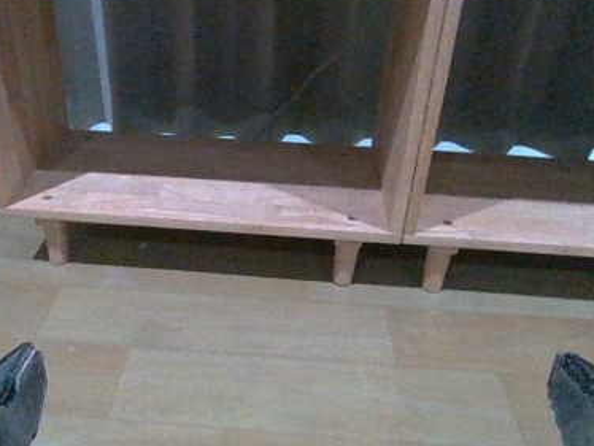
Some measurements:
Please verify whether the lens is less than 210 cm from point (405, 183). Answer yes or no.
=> yes
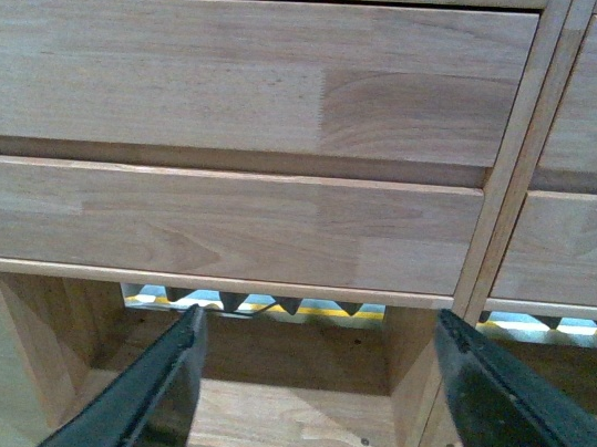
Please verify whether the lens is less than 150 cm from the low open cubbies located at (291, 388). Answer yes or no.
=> yes
